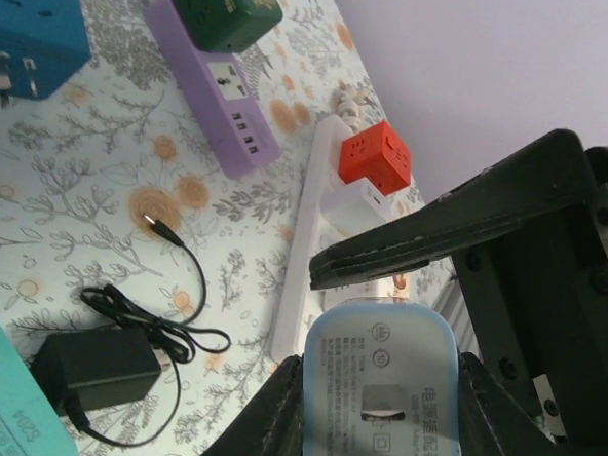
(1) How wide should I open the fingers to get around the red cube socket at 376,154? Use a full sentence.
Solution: For the red cube socket at 376,154, the width is 8.3 cm.
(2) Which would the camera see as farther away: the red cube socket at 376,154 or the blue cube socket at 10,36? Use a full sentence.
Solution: Looking at the red cube socket at 376,154 and the blue cube socket at 10,36, the one further back is the red cube socket.
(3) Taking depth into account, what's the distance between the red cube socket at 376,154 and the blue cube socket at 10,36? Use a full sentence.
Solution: The red cube socket at 376,154 and the blue cube socket at 10,36 sit about 31.6 cm from each other.
